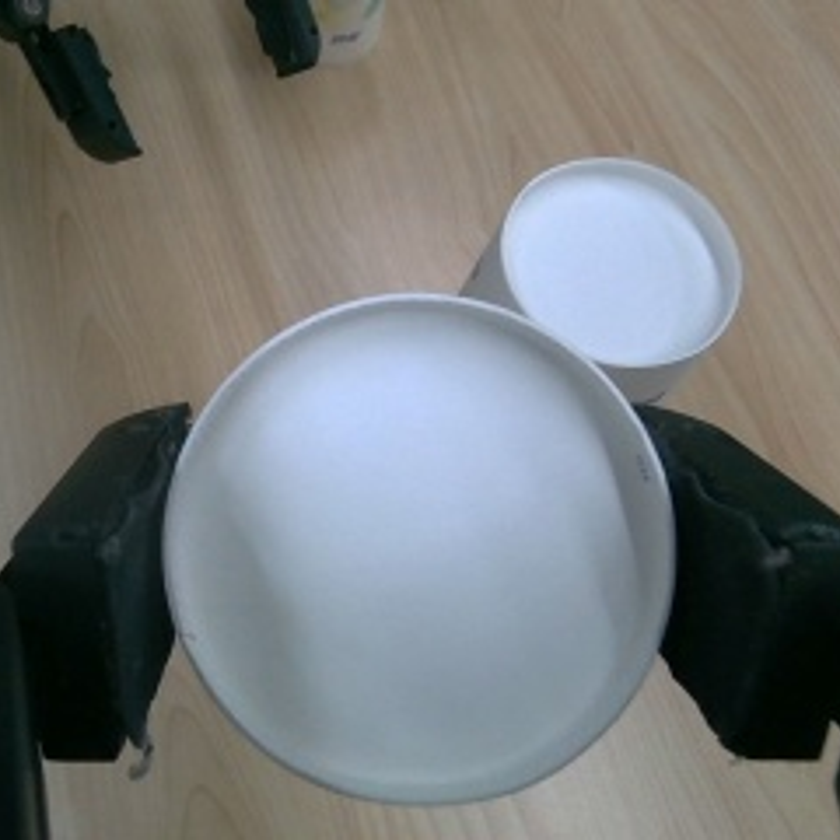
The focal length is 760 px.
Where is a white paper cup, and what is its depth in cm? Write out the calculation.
Location: (607, 260)
Edges: (515, 200), (721, 332)
Size in the image = √((721 - 515)² + (332 - 200)²) = 245 px
Physical size ≈ 5.4 cm
Depth = focal length × physical size / size in the image = 760 × 5.4 / 245 = 16.8 cm
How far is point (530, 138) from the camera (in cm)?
38.8
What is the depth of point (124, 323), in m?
0.35
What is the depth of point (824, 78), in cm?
40.8
